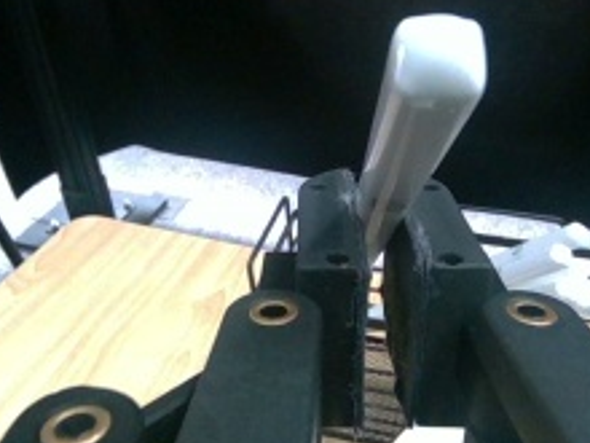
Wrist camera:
Operator: Please estimate how far the spot at pixel x=234, y=135 lies from the spot at pixel x=89, y=417. Give it in m. A rough figure will do.
Robot: around 1.5 metres
Operator: Where along the depth axis is the spot at pixel x=371, y=412, counting from the camera, in m? A rough figure will do.
Robot: around 0.4 metres
Operator: Which one's nearer, the spot at pixel x=328, y=119 or the spot at pixel x=113, y=323?
Robot: the spot at pixel x=113, y=323
Operator: The spot at pixel x=130, y=186 or the spot at pixel x=89, y=417: which one is farther away from the camera?
Robot: the spot at pixel x=130, y=186
